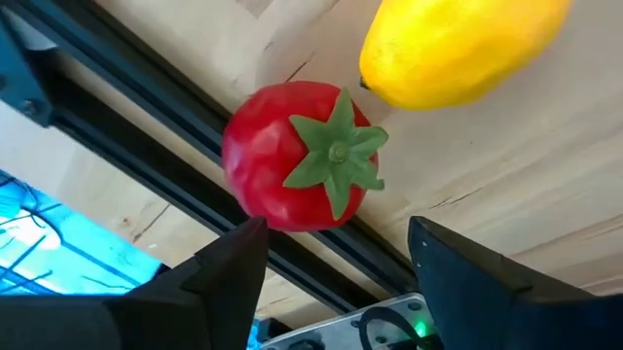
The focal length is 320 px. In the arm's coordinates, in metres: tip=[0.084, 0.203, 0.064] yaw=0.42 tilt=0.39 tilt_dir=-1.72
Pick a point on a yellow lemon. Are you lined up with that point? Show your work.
Yellow lemon: pixel (458, 44)
Going straight down, the gripper lands at: (349, 198)
Error right in the picture ≈ 0.028 m
Error up in the picture ≈ 0.055 m
Picture right, in the arm's axes = (cos(yaw), sin(yaw)) = (cos(0.42), sin(0.42)) = (0.913, 0.408)
Picture up, in the arm's axes = (-sin(yaw), cos(yaw)) = (-0.408, 0.913)
Move = error right × picture right + error up × picture up = 0.028 × (0.913, 0.408) + 0.055 × (-0.408, 0.913) = (0.003, 0.062) m
Target = tip + move = (0.084, 0.203) + (0.003, 0.062) = (0.087, 0.265) m
Distance to move = √(0.003² + 0.062²) = 0.062 m
Lined up (within 0.02 m)? 0.062 ≥ 0.02, so no
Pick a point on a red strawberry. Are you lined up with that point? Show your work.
Red strawberry: pixel (291, 155)
Going straight down, the gripper lands at: (349, 198)
Error right in the picture ≈ -0.022 m
Error up in the picture ≈ 0.016 m
Picture right, in the arm's axes = (cos(yaw), sin(yaw)) = (cos(0.42), sin(0.42)) = (0.913, 0.408)
Picture up, in the arm's axes = (-sin(yaw), cos(yaw)) = (-0.408, 0.913)
Move = error right × picture right + error up × picture up = -0.022 × (0.913, 0.408) + 0.016 × (-0.408, 0.913) = (-0.027, 0.006) m
Target = tip + move = (0.084, 0.203) + (-0.027, 0.006) = (0.057, 0.209) m
Distance to move = √((-0.027)² + 0.006²) = 0.028 m
Lined up (within 0.02 m)? 0.028 ≥ 0.02, so no
